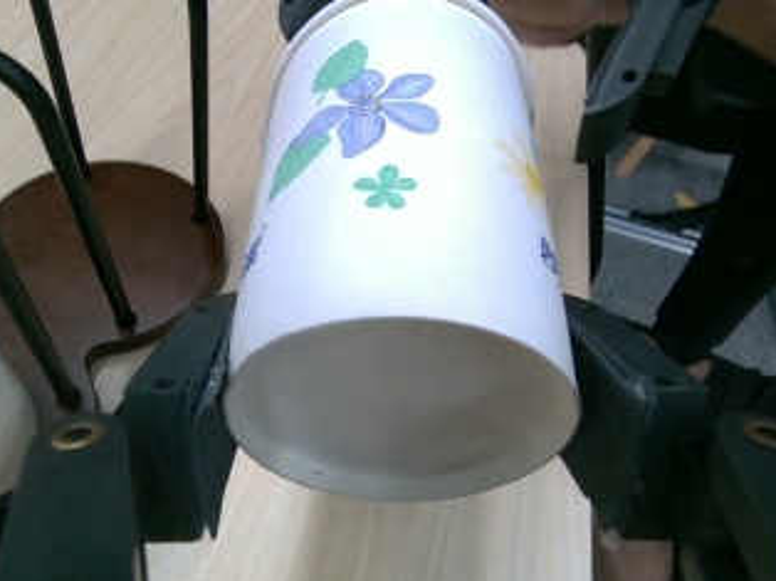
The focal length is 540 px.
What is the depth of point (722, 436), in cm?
5.6
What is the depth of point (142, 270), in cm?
23.5
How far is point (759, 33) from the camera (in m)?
0.22
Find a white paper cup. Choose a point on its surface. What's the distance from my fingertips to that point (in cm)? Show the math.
Where the fingertips would meet: at (384, 332), depth ≈ 11.4 cm
White paper cup: at (401, 399), depth ≈ 6.9 cm
Forward = object depth − fingertip depth = 6.9 − 11.4 = -4.5 cm
Right of the fingertips ≈ -0.2 cm
Down from the fingertips ≈ 0.6 cm
Distance = √(forward² + right² + down²) = √((-4.5)² + (-0.2)² + 0.6²) = 4.5 cm
